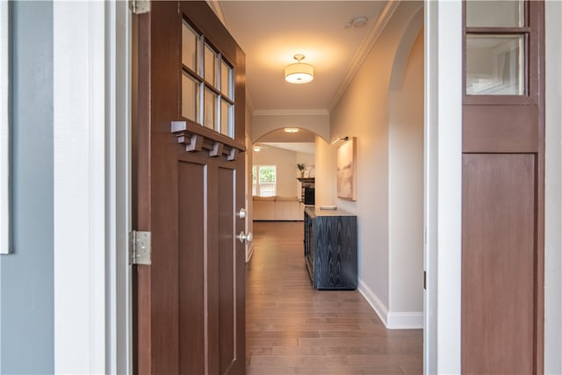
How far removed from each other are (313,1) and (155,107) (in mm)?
1889

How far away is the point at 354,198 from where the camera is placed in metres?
3.65

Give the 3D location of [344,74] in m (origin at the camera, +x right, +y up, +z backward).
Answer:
(0.81, 1.45, -3.78)

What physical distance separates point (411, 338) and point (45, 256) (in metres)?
2.54

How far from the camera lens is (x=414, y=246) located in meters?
2.59

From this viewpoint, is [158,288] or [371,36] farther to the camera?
[371,36]

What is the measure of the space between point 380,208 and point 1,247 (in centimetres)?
262

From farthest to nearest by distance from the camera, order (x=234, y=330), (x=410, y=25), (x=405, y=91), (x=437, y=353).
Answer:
(x=405, y=91) > (x=410, y=25) > (x=234, y=330) > (x=437, y=353)

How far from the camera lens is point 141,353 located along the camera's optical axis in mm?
895

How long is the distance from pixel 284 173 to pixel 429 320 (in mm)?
13192

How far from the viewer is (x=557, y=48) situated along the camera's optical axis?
2.92 ft

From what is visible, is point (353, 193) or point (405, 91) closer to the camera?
point (405, 91)

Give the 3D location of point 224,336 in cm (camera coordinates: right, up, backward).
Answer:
(-29, -76, -150)

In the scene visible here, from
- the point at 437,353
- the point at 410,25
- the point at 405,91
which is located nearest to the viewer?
the point at 437,353

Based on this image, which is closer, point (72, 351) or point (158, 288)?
point (72, 351)

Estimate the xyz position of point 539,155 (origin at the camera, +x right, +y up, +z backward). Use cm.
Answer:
(80, 10, -92)

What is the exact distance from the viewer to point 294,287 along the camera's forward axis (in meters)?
3.60

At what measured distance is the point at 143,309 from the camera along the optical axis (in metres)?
0.89

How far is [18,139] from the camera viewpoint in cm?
79

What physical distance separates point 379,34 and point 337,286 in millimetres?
2697

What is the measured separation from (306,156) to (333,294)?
11043mm

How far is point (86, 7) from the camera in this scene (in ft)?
2.53

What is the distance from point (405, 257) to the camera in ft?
8.50
